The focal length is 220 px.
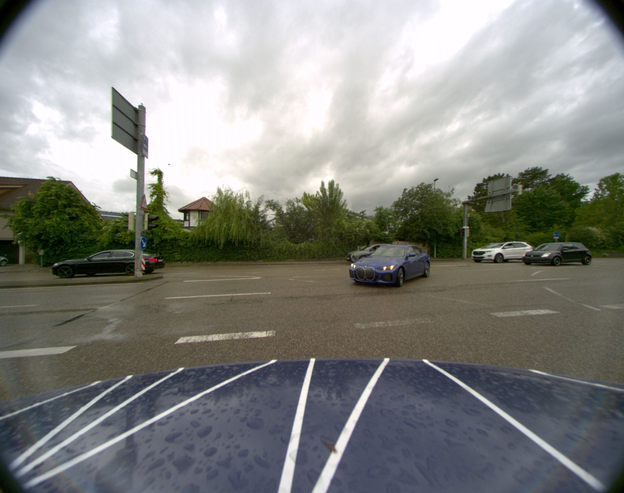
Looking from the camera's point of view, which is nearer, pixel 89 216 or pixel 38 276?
pixel 38 276

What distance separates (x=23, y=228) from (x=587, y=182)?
102278mm

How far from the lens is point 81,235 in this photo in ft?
63.9

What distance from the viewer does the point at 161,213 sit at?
20.8 m

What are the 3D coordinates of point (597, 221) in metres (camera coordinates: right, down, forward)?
(36.54, -3.56, 28.15)

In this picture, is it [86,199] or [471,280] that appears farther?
[86,199]

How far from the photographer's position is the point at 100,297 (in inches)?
285

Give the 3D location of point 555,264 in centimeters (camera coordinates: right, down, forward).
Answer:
(1539, 97, 1391)

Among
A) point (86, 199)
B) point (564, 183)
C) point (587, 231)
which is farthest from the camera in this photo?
point (564, 183)

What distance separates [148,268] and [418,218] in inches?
965

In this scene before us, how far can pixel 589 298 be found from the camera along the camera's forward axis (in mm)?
5963

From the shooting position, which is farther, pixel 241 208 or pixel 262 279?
pixel 241 208

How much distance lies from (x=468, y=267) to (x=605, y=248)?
30674 millimetres

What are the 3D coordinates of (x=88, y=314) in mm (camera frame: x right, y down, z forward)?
(-5475, 1602, 5336)

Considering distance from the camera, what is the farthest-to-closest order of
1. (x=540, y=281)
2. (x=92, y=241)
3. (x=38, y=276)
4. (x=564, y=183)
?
(x=564, y=183) → (x=92, y=241) → (x=38, y=276) → (x=540, y=281)

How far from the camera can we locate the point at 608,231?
90.4 ft

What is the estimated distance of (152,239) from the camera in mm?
19820

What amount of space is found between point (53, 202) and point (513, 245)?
38210 millimetres

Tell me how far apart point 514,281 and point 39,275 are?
27.4m

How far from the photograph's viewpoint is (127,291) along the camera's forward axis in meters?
8.22

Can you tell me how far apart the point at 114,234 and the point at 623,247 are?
57.6 m

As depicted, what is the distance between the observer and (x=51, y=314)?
5454 mm

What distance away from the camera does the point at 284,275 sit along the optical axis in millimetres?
11890
